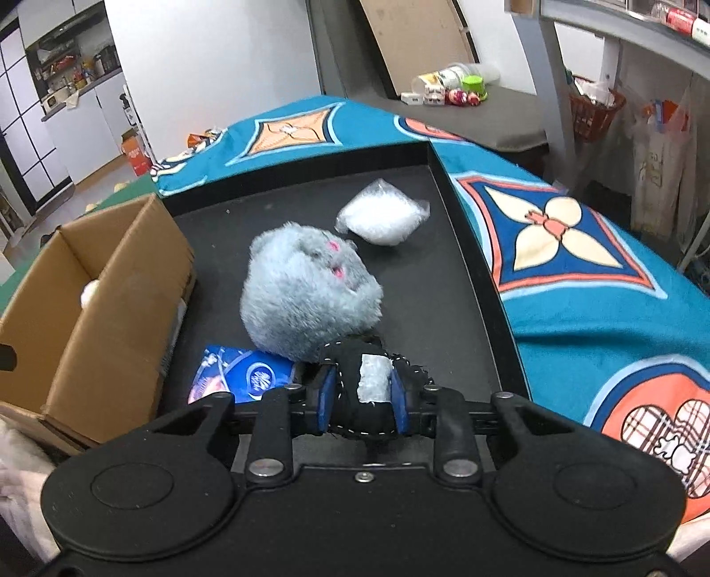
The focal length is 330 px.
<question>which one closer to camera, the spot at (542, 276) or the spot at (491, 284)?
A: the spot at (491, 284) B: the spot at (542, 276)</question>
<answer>A</answer>
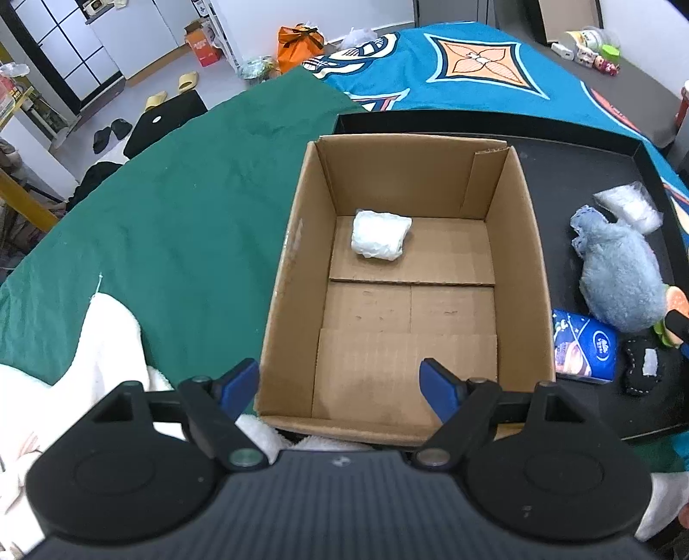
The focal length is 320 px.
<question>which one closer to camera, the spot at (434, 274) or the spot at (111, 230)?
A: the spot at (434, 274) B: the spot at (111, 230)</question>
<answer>A</answer>
